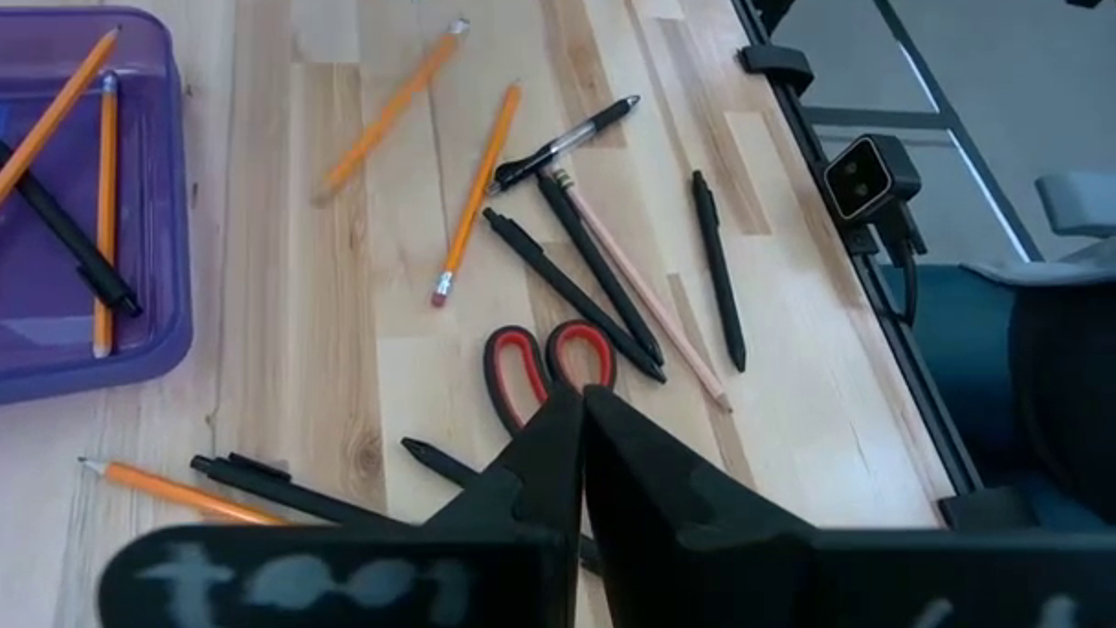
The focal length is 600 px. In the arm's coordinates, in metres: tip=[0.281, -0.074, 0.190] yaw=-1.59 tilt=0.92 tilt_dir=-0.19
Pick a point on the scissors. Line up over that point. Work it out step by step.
Scissors: pixel (547, 364)
Going straight down, the gripper lands at: (466, 568)
Error right in the picture ≈ 0.037 m
Error up in the picture ≈ 0.102 m
Picture right, in the arm's axes = (cos(yaw), sin(yaw)) = (cos(-1.59), sin(-1.59)) = (-0.019, -1.000)
Picture up, in the arm's axes = (-sin(yaw), cos(yaw)) = (1.000, -0.019)
Move = error right × picture right + error up × picture up = 0.037 × (-0.019, -1.000) + 0.102 × (1.000, -0.019) = (0.101, -0.039) m
Goal = tip + move = (0.281, -0.074) + (0.101, -0.039) = (0.382, -0.113) m
Distance to move = √(0.101² + (-0.039)²) = 0.108 m
Lined up before moving (within 0.02 m)? 0.108 ≥ 0.02, so no
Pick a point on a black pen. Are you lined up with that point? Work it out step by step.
Black pen: pixel (55, 223)
Going straight down, the gripper lands at: (466, 568)
Error right in the picture ≈ -0.217 m
Error up in the picture ≈ 0.149 m
Picture right, in the arm's axes = (cos(yaw), sin(yaw)) = (cos(-1.59), sin(-1.59)) = (-0.019, -1.000)
Picture up, in the arm's axes = (-sin(yaw), cos(yaw)) = (1.000, -0.019)
Move = error right × picture right + error up × picture up = -0.217 × (-0.019, -1.000) + 0.149 × (1.000, -0.019) = (0.153, 0.214) m
Goal = tip + move = (0.281, -0.074) + (0.153, 0.214) = (0.434, 0.140) m
Distance to move = √(0.153² + 0.214²) = 0.263 m
Lined up (within 0.02 m)? 0.263 ≥ 0.02, so no
